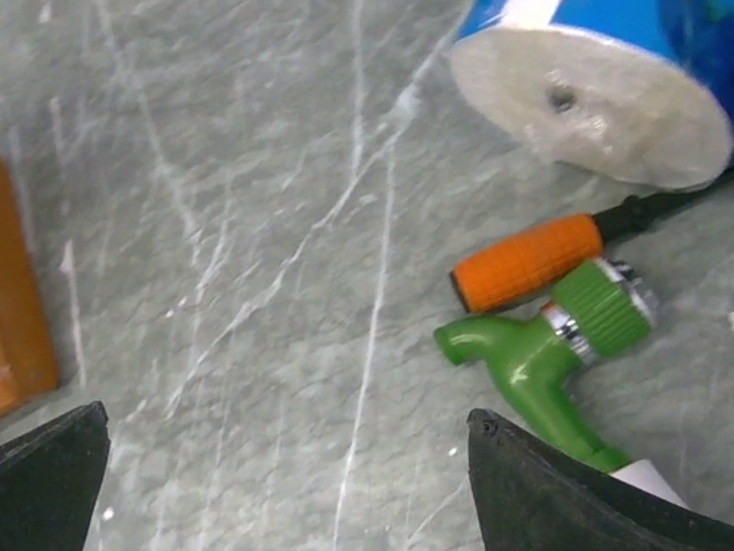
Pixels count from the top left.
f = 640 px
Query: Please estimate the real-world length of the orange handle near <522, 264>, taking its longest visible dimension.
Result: 2.5in.
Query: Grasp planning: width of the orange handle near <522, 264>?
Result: 1.0in.
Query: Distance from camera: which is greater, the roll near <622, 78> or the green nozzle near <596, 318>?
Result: The green nozzle.
